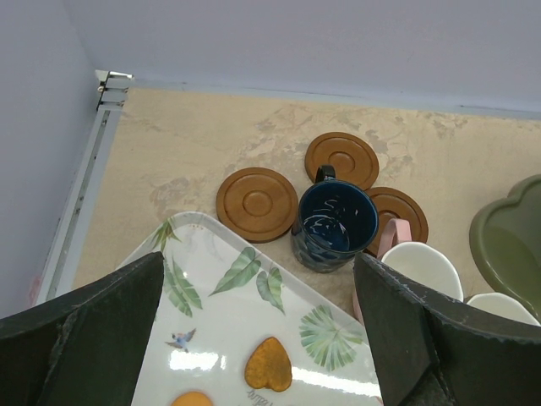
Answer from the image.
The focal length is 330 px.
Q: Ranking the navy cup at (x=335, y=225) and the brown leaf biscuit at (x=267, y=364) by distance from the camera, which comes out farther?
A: navy cup
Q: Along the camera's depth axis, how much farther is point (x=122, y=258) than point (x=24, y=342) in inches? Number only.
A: 13.0
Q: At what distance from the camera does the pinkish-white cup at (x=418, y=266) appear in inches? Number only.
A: 13.1
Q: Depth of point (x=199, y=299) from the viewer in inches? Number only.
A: 14.9
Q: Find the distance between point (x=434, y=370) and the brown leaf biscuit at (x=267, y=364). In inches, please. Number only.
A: 11.7
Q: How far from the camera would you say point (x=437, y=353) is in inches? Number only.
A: 3.0
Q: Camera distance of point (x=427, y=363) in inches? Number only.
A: 3.1
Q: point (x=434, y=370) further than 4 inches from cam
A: no
